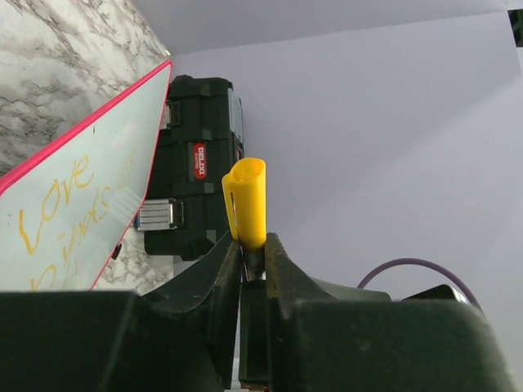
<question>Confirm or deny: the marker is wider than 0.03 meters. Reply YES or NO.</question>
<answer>NO</answer>
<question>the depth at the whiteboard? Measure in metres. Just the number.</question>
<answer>0.302</answer>
